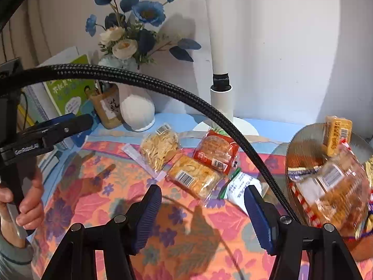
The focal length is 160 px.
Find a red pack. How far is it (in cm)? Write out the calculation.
Pixel: (216, 149)
Edges: (200, 141), (234, 159)
Span in the image = sqrt((234 - 200)**2 + (159 - 141)**2) = 38 px
Actual span ~ 7.0 cm
Depth = focal length * actual span / span in the image = 160 * 7.0 / 38 = 29.5 cm
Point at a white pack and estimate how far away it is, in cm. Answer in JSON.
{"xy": [241, 184], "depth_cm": 24.7}
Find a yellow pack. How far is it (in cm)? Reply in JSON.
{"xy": [194, 173], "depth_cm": 25.6}
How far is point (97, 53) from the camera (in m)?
0.37
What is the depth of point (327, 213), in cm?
12.9
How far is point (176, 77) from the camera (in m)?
0.39
